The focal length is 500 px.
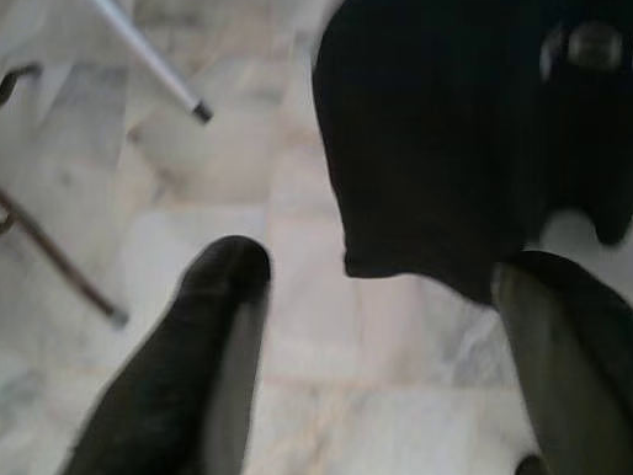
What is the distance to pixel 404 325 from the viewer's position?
72.8 cm

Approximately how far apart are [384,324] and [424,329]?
2.30 inches

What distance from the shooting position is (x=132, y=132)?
971 millimetres

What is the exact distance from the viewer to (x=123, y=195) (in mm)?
936

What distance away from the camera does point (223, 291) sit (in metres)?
0.08

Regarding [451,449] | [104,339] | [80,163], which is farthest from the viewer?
[80,163]

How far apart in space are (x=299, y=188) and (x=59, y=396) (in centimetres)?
53.6

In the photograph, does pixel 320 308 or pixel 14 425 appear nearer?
pixel 320 308

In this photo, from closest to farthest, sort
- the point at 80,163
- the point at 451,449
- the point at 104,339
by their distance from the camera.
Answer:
the point at 451,449
the point at 104,339
the point at 80,163

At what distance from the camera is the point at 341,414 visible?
0.72 metres

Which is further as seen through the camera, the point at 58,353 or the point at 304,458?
the point at 58,353

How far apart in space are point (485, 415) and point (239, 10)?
841mm

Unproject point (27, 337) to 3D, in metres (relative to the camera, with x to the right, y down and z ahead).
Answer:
(-0.510, 0.178, 0.910)

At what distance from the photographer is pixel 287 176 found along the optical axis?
852 mm

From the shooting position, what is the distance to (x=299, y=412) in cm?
74.0

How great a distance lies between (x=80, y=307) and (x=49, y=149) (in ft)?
1.12

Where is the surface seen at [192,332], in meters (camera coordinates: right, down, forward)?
(-0.016, 0.013, 0.067)

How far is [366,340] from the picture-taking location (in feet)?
2.43

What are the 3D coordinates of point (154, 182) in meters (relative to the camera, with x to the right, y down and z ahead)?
(-0.292, -0.099, 0.925)

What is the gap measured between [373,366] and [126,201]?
1.768ft

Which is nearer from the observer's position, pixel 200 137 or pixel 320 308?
pixel 320 308

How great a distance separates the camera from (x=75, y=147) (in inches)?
39.40

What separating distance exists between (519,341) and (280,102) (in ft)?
2.80
